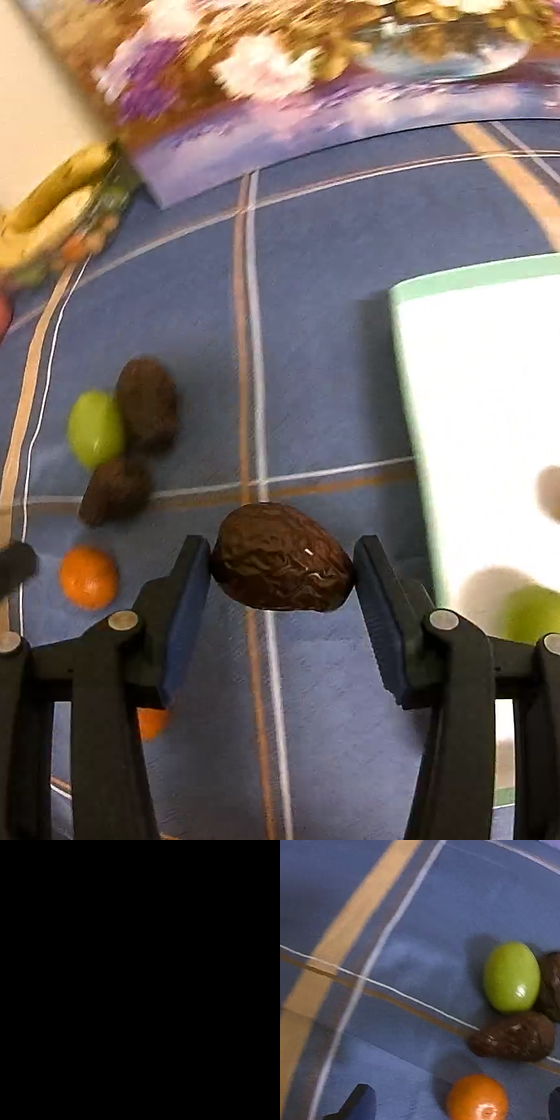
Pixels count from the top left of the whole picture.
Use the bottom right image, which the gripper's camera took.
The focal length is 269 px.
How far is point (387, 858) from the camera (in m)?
0.223
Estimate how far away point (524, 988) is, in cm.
17.3
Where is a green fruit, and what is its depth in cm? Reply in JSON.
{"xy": [513, 977], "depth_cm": 17.1}
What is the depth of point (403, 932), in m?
0.197
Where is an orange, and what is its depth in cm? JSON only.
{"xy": [476, 1103], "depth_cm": 14.0}
